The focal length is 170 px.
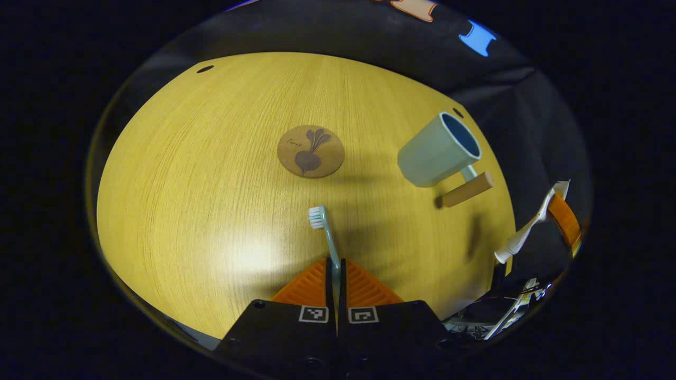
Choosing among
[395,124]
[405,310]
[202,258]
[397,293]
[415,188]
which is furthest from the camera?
[395,124]

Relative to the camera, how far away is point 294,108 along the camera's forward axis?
0.743 feet

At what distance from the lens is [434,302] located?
0.156m

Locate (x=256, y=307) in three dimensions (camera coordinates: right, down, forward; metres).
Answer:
(-0.043, 0.071, 0.061)

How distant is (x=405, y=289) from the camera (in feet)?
0.519

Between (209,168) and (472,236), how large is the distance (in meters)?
0.411

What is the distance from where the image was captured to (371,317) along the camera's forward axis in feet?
0.191

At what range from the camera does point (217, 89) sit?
0.206 m

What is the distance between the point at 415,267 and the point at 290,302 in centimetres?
16.1

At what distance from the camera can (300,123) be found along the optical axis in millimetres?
217

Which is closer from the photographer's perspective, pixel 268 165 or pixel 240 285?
pixel 240 285

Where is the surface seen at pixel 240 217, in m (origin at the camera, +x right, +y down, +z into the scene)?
(-0.097, 0.031, 0.148)

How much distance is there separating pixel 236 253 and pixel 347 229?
4.61 inches

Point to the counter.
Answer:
[184,174]

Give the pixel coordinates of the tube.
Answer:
(527, 232)

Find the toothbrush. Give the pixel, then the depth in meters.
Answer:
(327, 237), 0.147 meters

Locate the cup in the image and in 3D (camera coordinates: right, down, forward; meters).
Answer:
(438,151), at (0.111, -0.049, 0.161)

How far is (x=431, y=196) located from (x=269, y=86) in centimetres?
34.4

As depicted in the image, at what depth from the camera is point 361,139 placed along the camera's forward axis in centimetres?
23.5

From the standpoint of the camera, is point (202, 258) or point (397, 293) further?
point (397, 293)

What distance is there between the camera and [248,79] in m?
0.231
